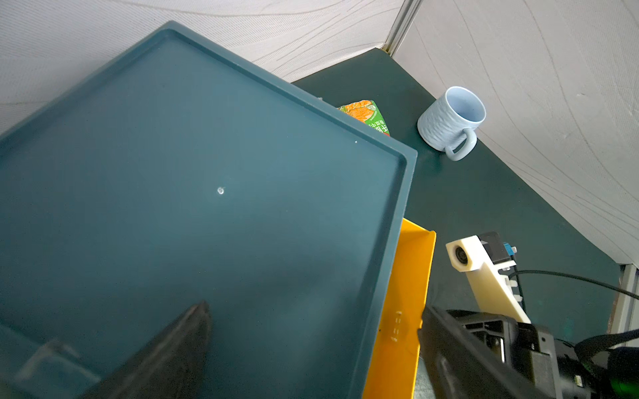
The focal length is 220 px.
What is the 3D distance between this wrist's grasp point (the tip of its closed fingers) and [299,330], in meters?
0.023

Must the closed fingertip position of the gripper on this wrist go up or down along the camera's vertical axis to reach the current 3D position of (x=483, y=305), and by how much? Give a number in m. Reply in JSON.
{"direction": "down", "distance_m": 0.058}

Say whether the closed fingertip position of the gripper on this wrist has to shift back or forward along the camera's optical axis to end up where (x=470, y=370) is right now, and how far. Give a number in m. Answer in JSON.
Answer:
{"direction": "back", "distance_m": 0.027}

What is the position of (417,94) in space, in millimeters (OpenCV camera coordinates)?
(255, -242, 565)

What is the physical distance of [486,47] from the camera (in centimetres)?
48.7

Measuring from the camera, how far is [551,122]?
47.6 cm

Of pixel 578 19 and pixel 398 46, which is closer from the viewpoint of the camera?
pixel 578 19

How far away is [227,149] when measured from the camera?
14.5 cm

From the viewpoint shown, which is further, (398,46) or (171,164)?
(398,46)

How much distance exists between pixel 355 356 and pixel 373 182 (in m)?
0.097

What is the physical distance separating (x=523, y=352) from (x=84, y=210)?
315 millimetres

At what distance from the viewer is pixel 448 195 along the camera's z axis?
454 mm

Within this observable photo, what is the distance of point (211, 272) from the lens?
115mm

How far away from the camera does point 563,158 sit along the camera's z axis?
0.487 m

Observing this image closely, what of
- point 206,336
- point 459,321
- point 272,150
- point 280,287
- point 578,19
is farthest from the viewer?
point 578,19

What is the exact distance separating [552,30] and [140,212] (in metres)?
0.679

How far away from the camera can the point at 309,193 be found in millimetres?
144

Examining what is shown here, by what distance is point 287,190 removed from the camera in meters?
0.142

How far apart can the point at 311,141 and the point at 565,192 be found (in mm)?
671

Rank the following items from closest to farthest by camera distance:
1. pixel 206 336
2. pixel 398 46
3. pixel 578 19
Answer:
pixel 206 336
pixel 578 19
pixel 398 46

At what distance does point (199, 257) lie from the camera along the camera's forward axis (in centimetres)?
11.6

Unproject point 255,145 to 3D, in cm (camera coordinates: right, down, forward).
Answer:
(-4.1, -3.2, 15.1)

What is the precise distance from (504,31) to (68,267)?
2.317ft

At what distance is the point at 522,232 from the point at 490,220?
7.5 centimetres

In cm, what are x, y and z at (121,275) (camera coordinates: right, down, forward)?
(-9.3, 3.5, 10.6)

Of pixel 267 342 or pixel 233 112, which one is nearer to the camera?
pixel 267 342

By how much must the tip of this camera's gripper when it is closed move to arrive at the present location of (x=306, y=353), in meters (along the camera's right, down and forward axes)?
(-0.005, 0.021, 0.013)
